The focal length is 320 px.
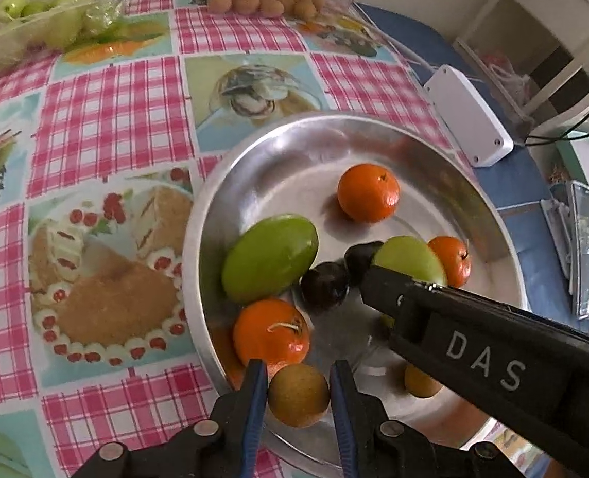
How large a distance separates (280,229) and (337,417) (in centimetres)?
9.3

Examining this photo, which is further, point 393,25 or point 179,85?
point 393,25

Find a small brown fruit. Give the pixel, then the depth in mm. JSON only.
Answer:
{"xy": [297, 394], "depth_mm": 107}

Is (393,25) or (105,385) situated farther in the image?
(393,25)

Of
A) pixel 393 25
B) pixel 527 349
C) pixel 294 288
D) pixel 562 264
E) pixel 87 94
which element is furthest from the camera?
pixel 393 25

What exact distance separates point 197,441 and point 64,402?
0.114 metres

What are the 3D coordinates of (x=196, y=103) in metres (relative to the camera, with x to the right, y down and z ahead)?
(-0.073, -0.105, 0.217)

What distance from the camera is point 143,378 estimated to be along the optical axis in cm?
13.7

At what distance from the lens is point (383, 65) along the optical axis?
309 mm

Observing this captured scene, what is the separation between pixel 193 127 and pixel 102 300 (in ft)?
0.431

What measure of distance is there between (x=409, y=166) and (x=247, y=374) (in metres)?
0.195

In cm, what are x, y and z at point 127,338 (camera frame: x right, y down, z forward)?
(-8.8, 4.9, 14.3)

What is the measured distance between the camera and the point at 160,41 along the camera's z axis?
239mm

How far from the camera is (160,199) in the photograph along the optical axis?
179 millimetres

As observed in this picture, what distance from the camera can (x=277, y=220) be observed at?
161mm

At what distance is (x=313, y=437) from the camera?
0.131 m

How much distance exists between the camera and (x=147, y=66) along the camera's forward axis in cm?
22.2

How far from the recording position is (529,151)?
364 mm
